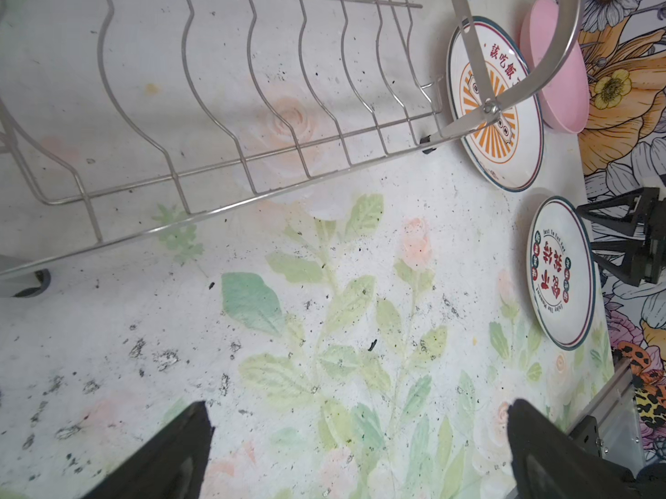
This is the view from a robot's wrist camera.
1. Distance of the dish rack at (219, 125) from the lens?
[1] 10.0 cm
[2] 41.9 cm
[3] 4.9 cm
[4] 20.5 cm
[4] 20.5 cm
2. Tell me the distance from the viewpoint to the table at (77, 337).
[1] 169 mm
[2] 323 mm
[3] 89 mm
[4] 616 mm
[1] 169 mm
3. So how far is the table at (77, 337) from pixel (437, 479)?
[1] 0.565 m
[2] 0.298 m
[2] 0.298 m
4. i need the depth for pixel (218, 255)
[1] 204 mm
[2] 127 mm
[1] 204 mm
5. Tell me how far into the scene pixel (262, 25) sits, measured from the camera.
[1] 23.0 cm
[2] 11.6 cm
[1] 23.0 cm
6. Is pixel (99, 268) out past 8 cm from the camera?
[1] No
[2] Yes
[2] Yes
